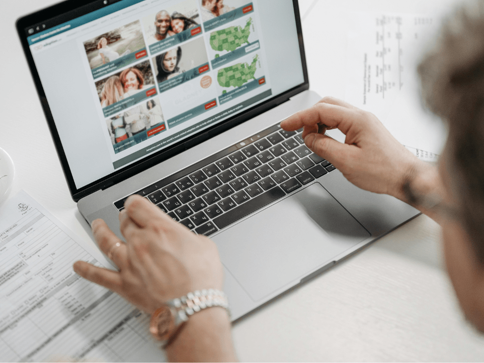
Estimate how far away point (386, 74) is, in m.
0.969
